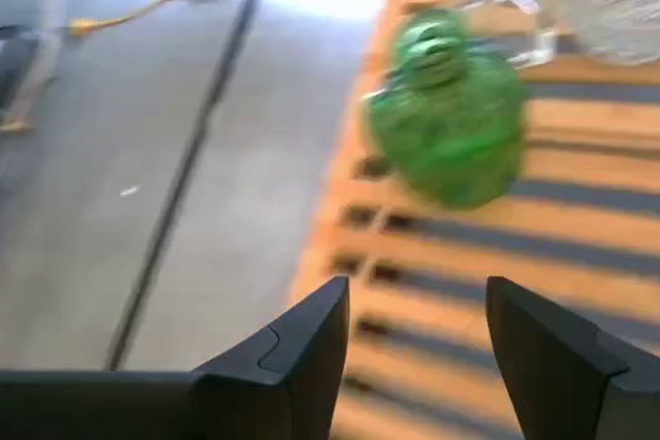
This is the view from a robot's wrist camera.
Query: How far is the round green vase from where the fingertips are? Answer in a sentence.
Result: The fingertips are 0.073 meters from the round green vase.
